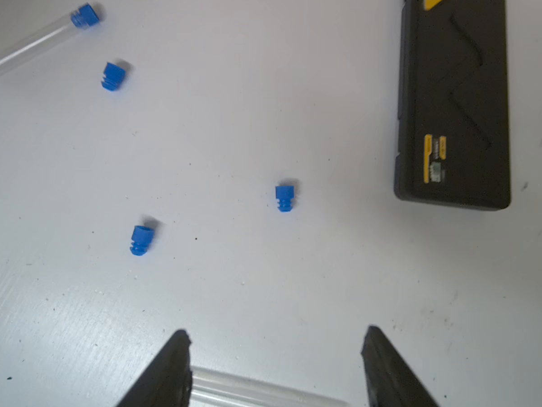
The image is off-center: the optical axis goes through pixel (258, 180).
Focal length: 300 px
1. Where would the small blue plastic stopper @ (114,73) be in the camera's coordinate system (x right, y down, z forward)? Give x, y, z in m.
(-0.142, -0.086, 0.277)
